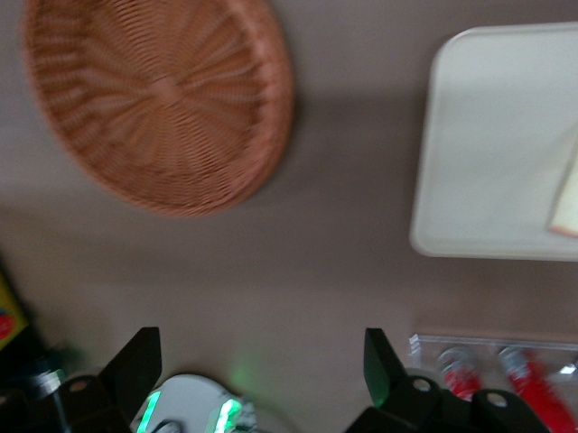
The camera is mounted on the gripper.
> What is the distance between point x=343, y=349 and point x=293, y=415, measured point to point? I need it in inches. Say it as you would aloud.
Nine inches
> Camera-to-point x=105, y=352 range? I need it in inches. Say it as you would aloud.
Twenty-seven inches
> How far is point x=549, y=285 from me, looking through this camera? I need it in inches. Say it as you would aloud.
Nineteen inches
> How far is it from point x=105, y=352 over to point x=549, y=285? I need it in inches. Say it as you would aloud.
Thirty inches
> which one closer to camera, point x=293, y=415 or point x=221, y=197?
Point x=221, y=197
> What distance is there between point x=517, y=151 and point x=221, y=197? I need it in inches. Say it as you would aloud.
Fourteen inches
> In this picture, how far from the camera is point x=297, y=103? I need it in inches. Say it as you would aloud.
Sixteen inches
